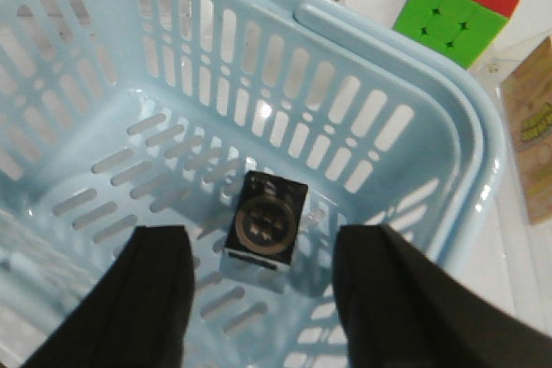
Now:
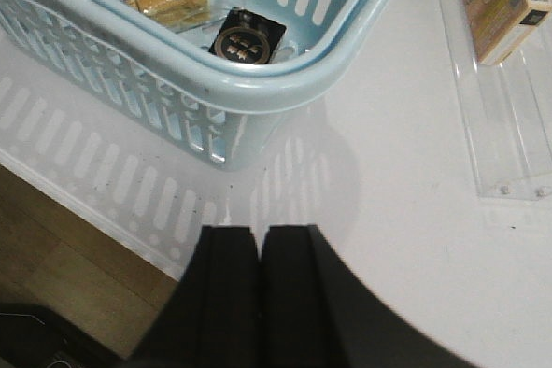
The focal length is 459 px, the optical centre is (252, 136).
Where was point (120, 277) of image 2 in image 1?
hidden
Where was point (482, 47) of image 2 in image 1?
[536, 211]
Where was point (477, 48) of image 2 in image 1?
[531, 209]
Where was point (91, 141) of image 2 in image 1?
hidden
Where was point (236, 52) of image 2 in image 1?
[261, 232]
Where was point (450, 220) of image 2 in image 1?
out of view
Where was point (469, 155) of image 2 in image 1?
hidden
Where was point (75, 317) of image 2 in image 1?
out of view
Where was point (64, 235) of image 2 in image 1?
hidden
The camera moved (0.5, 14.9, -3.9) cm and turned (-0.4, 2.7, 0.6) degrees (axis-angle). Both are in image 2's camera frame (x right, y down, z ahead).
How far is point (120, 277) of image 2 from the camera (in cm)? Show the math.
Match in image 1: hidden, so can't triangulate
Estimated depth ≈ 109.8 cm
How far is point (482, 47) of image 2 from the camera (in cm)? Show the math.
Match in image 1: (536, 211)
Lens distortion: small
With the camera's turn undone = (536, 211) rotated by (0.4, -2.7, -0.6) degrees = (507, 203)
Shift in y = 203 - 47 = 156 px
Pixels from centre = 203 - 136 = 67 px
Depth = (focal length × move down - pixels from centre × move ahead) / shift = (459 × 14.9 - 67 × (-3.9)) / 156 = (6839.1 - (-261.3)) / 156 = 7100.4 / 156 = 45.5 cm
